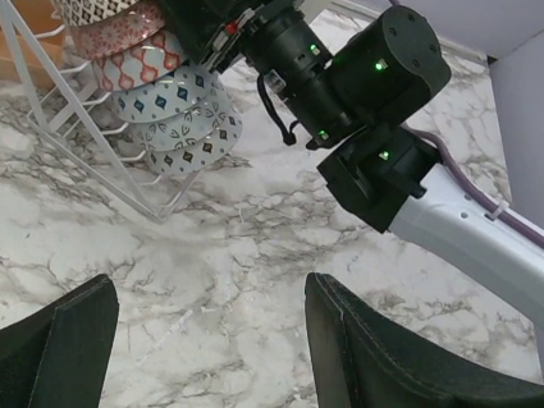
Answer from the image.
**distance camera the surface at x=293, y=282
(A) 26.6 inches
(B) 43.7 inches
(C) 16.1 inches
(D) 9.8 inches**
A

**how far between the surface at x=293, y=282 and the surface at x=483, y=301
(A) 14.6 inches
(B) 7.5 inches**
A

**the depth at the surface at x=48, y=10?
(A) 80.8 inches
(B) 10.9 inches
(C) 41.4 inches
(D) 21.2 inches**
D

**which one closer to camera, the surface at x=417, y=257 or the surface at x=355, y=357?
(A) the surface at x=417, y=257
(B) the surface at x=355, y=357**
B

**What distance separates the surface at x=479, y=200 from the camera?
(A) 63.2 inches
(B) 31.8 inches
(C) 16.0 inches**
C

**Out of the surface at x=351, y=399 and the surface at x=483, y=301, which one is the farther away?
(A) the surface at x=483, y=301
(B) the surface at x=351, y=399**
A

